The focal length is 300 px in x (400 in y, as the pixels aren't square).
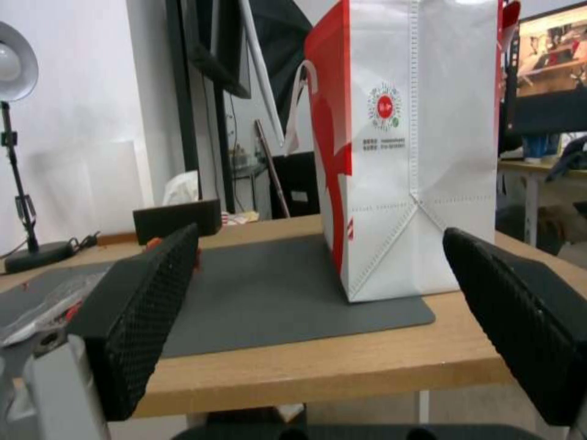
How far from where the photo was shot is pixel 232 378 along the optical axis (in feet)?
0.967

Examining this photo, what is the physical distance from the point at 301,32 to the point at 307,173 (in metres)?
1.601

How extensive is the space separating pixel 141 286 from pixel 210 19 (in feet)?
3.713

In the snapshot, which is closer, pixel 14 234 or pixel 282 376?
pixel 282 376

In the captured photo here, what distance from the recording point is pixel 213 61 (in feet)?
3.474

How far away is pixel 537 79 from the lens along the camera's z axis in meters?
1.178

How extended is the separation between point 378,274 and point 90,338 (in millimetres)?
359

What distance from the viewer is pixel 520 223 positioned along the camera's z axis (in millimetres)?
1866

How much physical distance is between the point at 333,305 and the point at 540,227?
1534 mm

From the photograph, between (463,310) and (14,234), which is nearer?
(463,310)

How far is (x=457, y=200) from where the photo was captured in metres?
0.376

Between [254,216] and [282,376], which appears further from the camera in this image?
[254,216]

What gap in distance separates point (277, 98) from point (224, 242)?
854 millimetres

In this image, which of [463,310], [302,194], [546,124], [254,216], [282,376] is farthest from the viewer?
[302,194]

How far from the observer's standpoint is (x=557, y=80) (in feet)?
3.743

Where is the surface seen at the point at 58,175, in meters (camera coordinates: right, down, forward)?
(-0.757, -0.105, 0.946)

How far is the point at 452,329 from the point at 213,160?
1.248 m

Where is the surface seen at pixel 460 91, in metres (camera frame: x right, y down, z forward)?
(0.200, -0.115, 0.354)

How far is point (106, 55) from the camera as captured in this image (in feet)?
2.899

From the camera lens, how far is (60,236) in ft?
3.211

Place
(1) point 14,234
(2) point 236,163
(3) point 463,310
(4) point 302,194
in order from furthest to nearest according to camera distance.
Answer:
(4) point 302,194
(2) point 236,163
(1) point 14,234
(3) point 463,310

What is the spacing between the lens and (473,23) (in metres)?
0.339

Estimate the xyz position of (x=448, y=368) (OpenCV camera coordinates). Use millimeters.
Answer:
(142, 103, 271)
